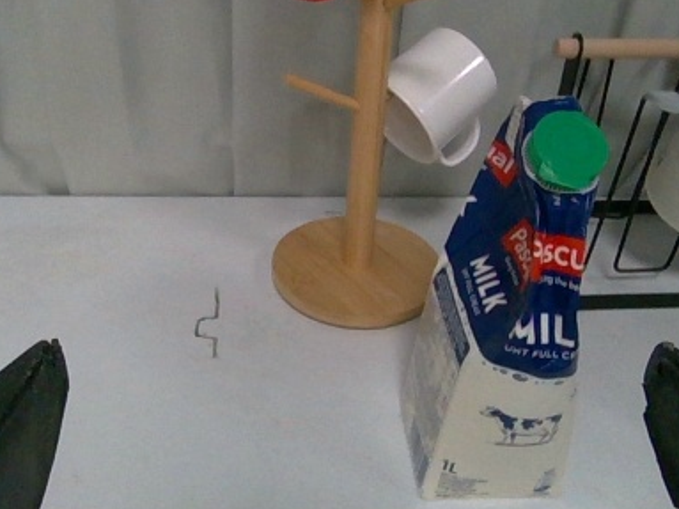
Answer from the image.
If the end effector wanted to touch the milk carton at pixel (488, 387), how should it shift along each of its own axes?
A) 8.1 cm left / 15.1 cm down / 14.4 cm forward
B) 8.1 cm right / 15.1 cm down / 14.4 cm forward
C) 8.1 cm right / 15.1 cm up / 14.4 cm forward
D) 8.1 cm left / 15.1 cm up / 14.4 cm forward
B
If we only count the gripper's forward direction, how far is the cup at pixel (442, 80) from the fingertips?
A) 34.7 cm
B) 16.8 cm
A
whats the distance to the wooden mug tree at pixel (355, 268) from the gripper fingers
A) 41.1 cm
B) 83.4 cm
A
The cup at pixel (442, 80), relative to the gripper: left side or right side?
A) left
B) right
B
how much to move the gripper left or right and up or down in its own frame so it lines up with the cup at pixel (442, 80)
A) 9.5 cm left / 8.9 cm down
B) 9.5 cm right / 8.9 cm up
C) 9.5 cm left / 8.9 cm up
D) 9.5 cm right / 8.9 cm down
D
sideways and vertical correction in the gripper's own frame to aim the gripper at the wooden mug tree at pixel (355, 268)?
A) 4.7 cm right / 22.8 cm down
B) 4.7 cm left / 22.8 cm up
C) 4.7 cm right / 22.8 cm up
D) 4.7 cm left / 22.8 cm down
A
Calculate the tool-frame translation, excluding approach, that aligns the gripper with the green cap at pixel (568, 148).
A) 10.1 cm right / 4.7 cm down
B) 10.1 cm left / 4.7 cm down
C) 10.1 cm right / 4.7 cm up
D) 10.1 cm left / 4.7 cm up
A
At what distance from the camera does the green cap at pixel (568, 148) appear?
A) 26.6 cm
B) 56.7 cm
A
